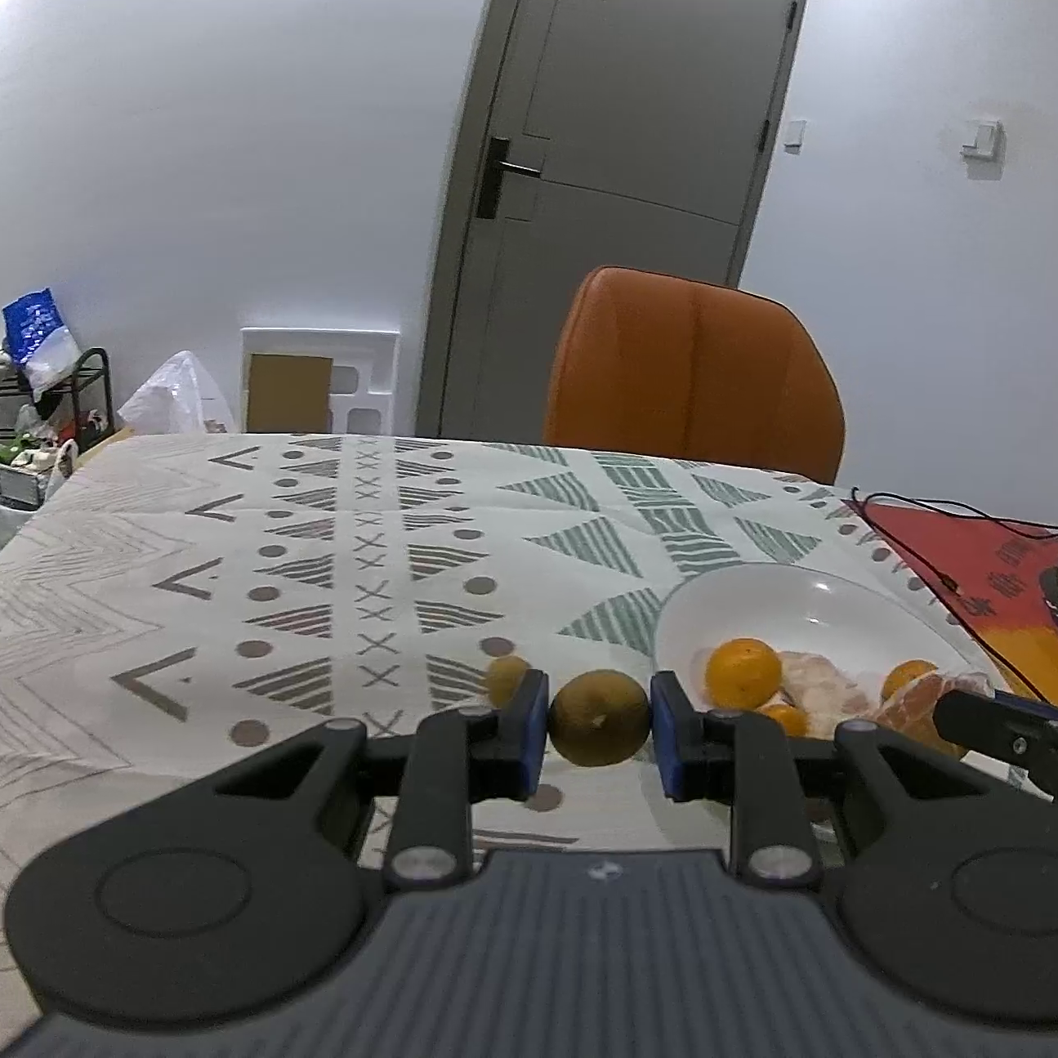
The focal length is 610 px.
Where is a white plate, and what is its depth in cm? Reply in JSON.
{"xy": [797, 609], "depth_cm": 36.1}
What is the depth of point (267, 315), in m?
1.42
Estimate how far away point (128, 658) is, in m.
0.23
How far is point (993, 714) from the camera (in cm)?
15.6
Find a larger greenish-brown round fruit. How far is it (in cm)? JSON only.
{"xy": [598, 720], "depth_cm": 12.5}
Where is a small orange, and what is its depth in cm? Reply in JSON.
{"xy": [743, 672], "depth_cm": 28.6}
